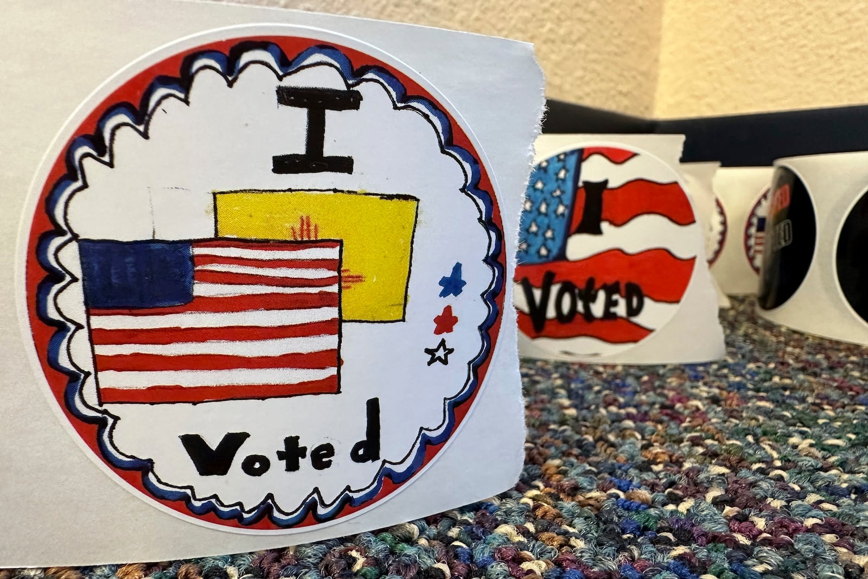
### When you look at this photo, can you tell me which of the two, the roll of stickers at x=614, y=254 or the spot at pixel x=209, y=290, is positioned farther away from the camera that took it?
roll of stickers at x=614, y=254

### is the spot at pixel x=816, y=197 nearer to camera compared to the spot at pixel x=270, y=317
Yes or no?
no

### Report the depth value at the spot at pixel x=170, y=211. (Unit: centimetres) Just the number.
11.1

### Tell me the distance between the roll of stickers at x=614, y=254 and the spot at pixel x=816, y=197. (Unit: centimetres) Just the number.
7.1

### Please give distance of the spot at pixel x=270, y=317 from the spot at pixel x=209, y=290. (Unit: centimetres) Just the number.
1.0

